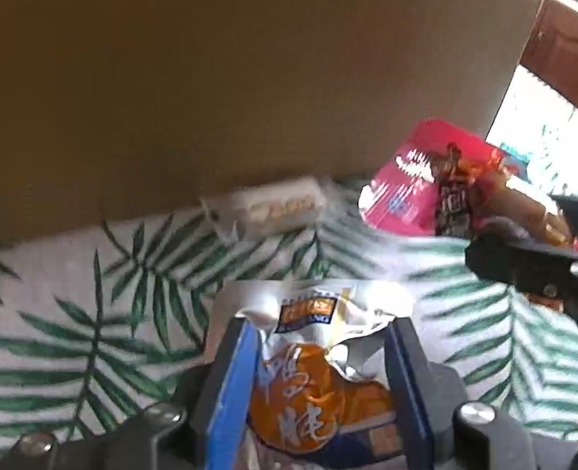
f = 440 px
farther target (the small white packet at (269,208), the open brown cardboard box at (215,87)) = the small white packet
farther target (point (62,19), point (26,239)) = point (26,239)
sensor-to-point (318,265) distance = 20.5cm
